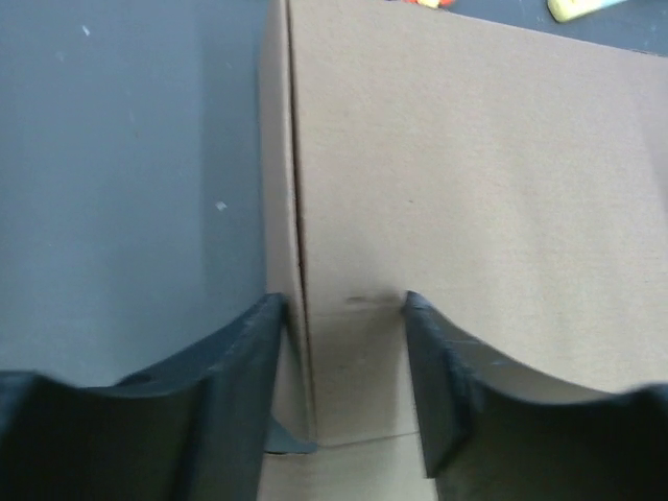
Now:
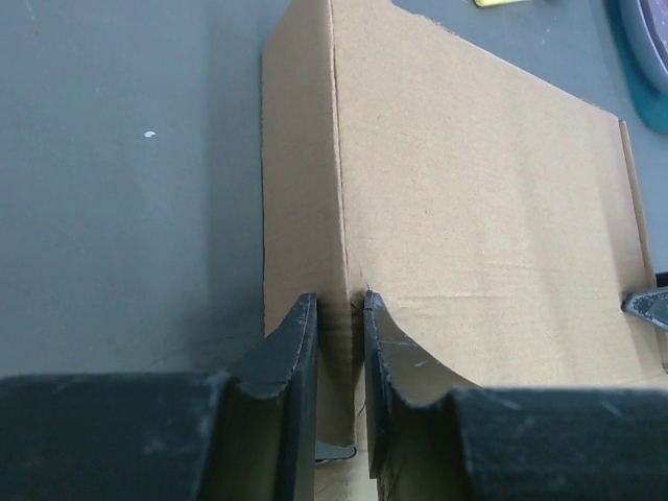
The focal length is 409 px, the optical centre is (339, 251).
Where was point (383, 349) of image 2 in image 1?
on the gripper
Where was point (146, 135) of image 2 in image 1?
[219, 207]
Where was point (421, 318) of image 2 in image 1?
hidden
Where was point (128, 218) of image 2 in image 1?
[205, 281]
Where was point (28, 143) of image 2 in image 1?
[130, 225]
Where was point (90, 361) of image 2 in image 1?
hidden
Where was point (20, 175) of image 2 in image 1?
[124, 252]
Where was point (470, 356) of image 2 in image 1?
hidden
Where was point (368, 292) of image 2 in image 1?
moved
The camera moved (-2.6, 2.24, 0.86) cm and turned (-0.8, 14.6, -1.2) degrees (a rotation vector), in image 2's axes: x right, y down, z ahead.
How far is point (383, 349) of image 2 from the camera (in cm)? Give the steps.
Match in image 1: it moves with the camera, so can't triangulate
Depth ≈ 9.3 cm
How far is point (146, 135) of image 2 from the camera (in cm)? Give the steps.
Match in image 1: (219, 207)
Lens distortion: small
With the camera's turn undone = (219, 207) rotated by (0.8, -14.6, 1.2) degrees = (95, 192)
Parallax in y = 192 − 135 = 57 px
Pixels from centre = 192 − 251 = -59 px
Depth = (focal length × move down − pixels from centre × move ahead) / parallax = (409 × 2.24 − (-59) × 0.86) / 57 = (916.16 − (-50.74)) / 57 = 966.9 / 57 = 17.0 cm
